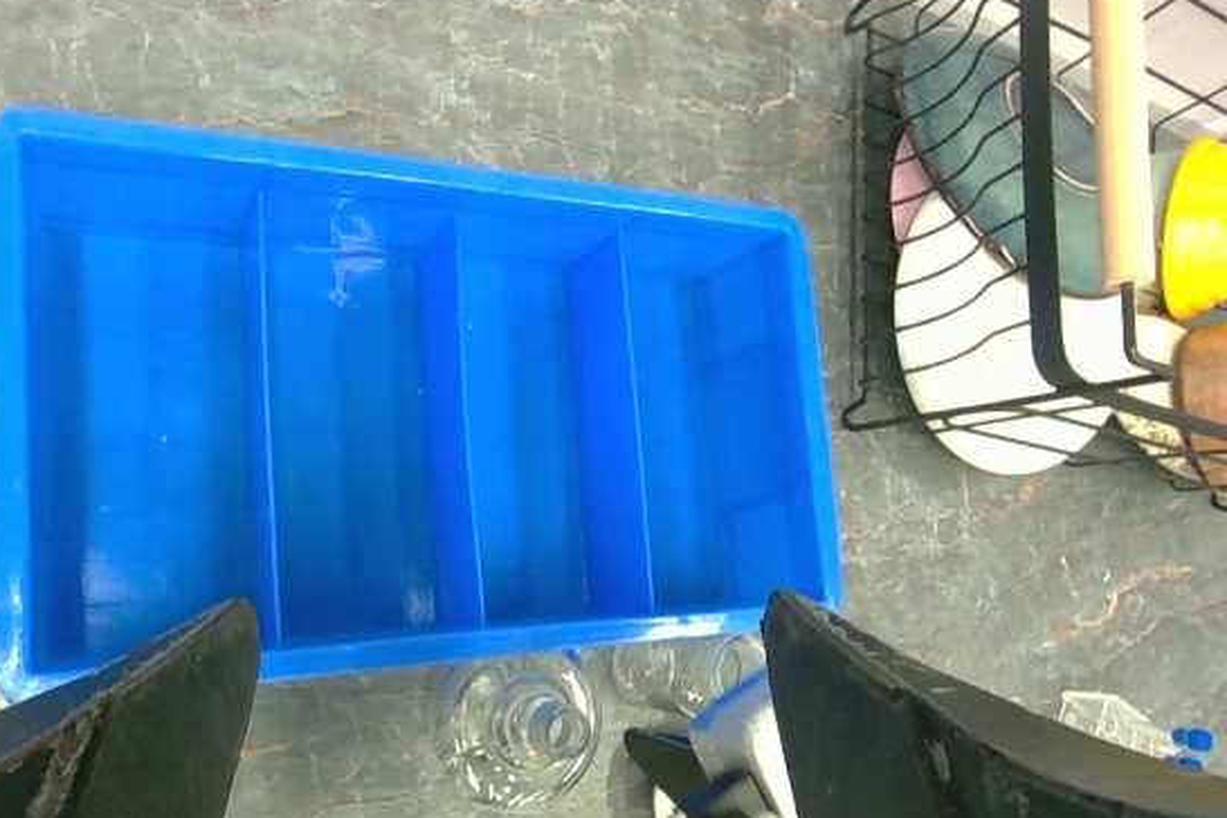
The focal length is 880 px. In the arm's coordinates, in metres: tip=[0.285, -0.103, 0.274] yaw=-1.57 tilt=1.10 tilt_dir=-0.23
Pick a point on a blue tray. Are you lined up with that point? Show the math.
Blue tray: at (430, 410)
Where the gripper would land if lowered vertically: (309, 640)
Offset right in the image: about 0.067 m
Offset up in the image: about 0.109 m
Image right, in the arm's axes = (cos(yaw), sin(yaw)) = (cos(-1.57), sin(-1.57)) = (0.001, -1.000)
Image up, in the arm's axes = (-sin(yaw), cos(yaw)) = (1.000, 0.001)
Move = offset right * image right + offset up * image up = 0.067 * (0.001, -1.000) + 0.109 * (1.000, 0.001) = (0.109, -0.067) m
Goal = tip + move = (0.285, -0.103) + (0.109, -0.067) = (0.394, -0.170) m
Distance to move = sqrt(0.109^2 + (-0.067)^2) = 0.128 m
Lined up (within 0.02 m)? 0.128 >= 0.02, so no
